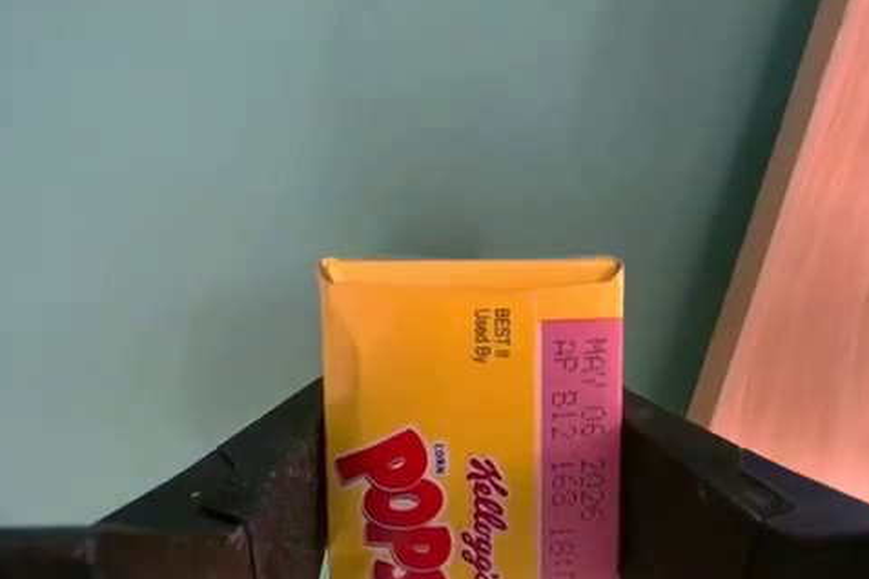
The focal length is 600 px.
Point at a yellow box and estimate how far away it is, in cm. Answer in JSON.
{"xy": [476, 345], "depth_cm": 8.5}
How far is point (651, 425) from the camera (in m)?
0.08
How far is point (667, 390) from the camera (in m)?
0.23
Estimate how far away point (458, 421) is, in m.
0.09
